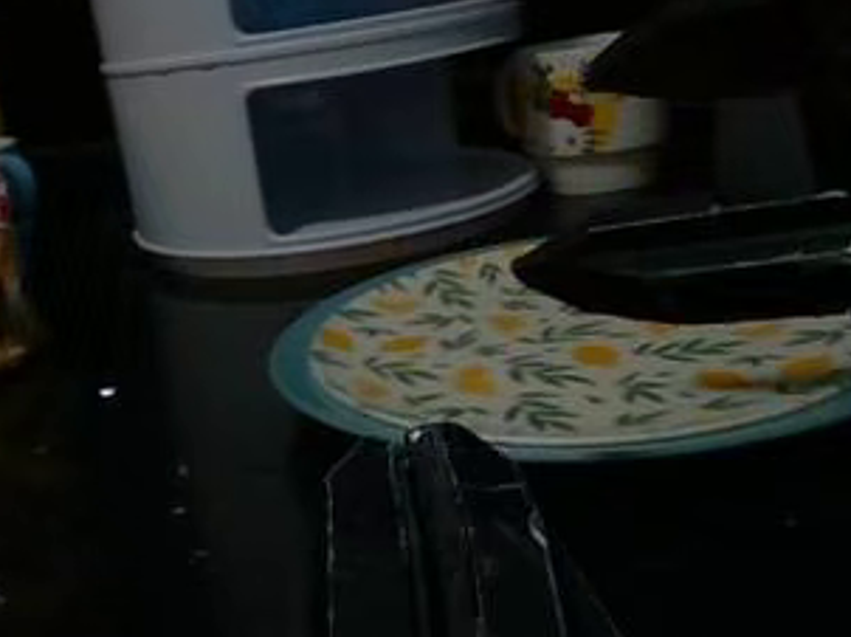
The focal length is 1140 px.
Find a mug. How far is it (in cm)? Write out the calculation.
Position in the image: (595, 142)
Endpoints: (575, 36), (594, 193)
Size in the image = sqrt((594 - 575)^2 + (193 - 36)^2) = 158 px
Actual size: about 8.6 cm
Depth = focal length * actual size / size in the image = 1140 * 8.6 / 158 = 62.1 cm
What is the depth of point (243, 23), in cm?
54.4
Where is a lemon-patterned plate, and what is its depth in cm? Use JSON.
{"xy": [440, 339], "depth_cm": 41.0}
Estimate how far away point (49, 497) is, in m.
0.357
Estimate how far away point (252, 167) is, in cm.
55.9
